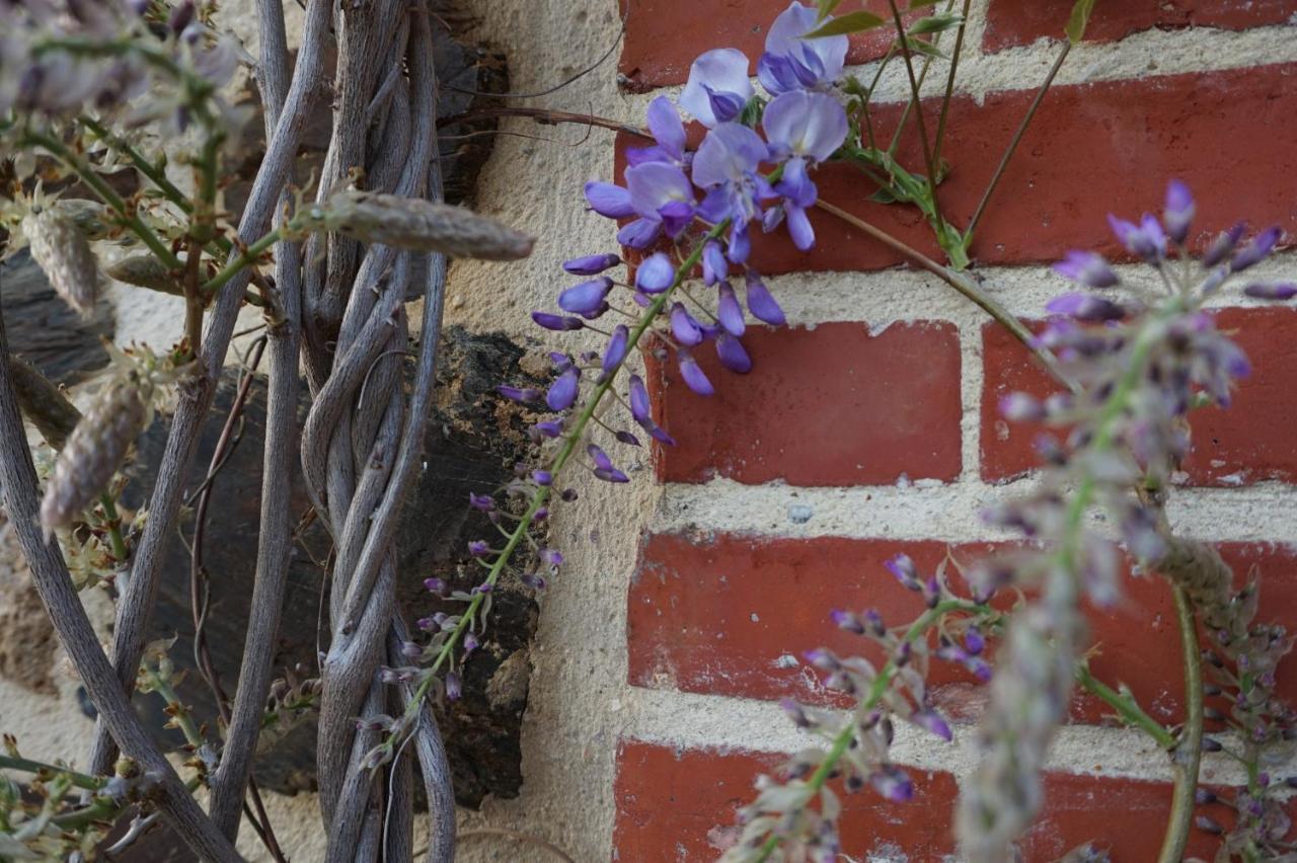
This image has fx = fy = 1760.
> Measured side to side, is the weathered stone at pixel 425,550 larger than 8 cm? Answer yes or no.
yes
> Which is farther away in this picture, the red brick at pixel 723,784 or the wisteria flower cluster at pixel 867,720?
the red brick
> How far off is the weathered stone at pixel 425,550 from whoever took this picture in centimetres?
approximately 66.8 cm
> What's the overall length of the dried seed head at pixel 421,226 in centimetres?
approximately 5.9 cm
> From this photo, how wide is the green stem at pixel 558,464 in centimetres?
approximately 0.4 cm
